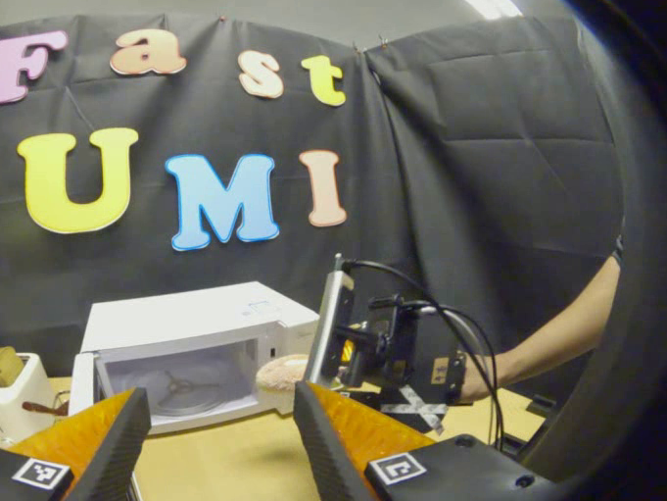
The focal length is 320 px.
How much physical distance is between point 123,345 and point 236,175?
0.69 m

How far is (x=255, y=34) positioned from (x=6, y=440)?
1.63 meters

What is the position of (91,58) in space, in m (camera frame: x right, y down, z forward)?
(-0.659, -0.717, 0.577)

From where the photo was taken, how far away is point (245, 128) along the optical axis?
92.9cm

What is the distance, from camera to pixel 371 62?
1.30 meters

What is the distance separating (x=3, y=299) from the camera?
1.473ft

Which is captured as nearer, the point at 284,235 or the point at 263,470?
the point at 263,470

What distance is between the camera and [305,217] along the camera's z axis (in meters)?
1.10

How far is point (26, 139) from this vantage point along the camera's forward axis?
47.2 centimetres

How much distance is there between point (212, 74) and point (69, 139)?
53.1 cm

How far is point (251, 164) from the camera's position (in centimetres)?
93.8

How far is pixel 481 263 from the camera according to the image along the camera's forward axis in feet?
3.69

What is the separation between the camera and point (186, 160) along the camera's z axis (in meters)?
0.80

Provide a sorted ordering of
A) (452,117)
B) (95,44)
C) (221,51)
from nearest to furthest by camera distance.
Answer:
1. (95,44)
2. (221,51)
3. (452,117)

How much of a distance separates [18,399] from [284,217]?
0.96 m

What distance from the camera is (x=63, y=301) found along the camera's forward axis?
0.58 metres

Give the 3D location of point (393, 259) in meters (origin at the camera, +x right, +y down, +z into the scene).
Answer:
(0.267, 0.041, 1.365)

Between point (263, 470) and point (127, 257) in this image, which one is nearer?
point (263, 470)

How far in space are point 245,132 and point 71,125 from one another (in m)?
0.55

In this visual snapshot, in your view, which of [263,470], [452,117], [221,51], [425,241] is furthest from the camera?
[425,241]

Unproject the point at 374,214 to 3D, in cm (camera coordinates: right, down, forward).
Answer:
(17.9, -16.9, 131.0)

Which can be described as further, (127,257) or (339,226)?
(339,226)

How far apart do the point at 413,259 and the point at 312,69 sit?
1.01 metres
